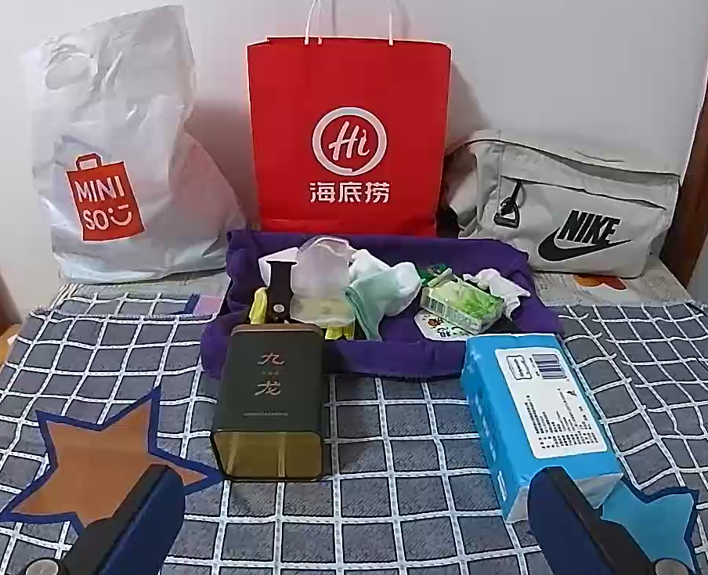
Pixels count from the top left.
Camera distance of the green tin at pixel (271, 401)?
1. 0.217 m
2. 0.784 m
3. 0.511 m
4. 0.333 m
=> 4.
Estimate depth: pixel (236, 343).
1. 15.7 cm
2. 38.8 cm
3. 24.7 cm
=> 2.
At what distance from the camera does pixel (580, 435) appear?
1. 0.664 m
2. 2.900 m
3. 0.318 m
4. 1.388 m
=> 3.
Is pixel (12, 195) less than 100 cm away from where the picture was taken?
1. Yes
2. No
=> 1.
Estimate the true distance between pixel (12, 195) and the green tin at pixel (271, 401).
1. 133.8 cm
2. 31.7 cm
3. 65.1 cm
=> 3.
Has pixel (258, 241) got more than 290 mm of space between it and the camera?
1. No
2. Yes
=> 2.
